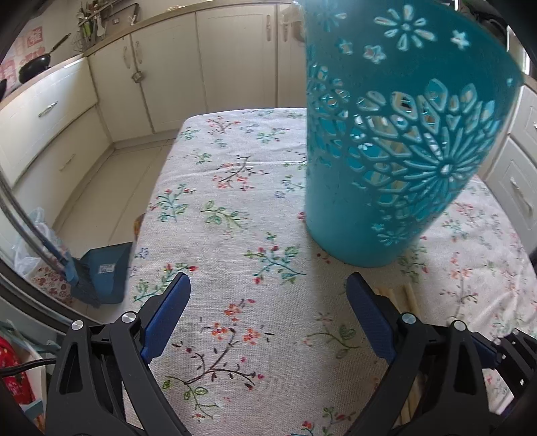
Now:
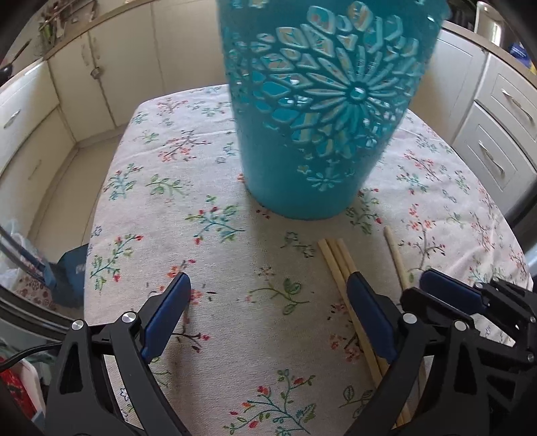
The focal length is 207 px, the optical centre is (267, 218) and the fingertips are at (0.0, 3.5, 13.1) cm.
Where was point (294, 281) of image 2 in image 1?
[350, 328]
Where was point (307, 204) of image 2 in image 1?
[369, 255]
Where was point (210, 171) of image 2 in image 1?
[270, 206]
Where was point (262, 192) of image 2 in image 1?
[326, 237]
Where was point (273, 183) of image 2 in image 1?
[341, 233]
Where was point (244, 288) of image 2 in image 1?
[302, 332]
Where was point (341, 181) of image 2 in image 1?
[405, 238]
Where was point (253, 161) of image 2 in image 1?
[326, 209]
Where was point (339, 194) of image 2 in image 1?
[398, 246]
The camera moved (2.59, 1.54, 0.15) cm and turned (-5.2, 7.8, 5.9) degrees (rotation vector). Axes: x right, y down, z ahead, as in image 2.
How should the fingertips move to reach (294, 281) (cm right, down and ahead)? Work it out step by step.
Match in image 1: (350, 328)
Lens distortion: too large to triangulate
Depth by eye: about 12.1 cm
Right of the camera: about 1.7 cm
Down from the camera: about 3.9 cm
From the fingertips = (right, down, depth) - fingertips = (1.7, 3.9, 12.1) - (0.0, 3.5, 13.1) = (1.7, 0.4, -1.0) cm
Between the fingers? yes
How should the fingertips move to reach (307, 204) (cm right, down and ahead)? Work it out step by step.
Match in image 1: (369, 255)
Lens distortion: too large to triangulate
Depth by eye: about 13.1 cm
Right of the camera = (x - centre x) * depth / focal length = (307 - 267) * 13.1 / 207 = 2.5 cm
Down from the camera = (y - centre y) * depth / focal length = (204 - 218) * 13.1 / 207 = -0.9 cm
From the fingertips = (right, down, depth) - fingertips = (2.5, -0.9, 13.1) - (0.0, 3.5, 13.1) = (2.5, -4.4, 0.0) cm
Between the fingers? no
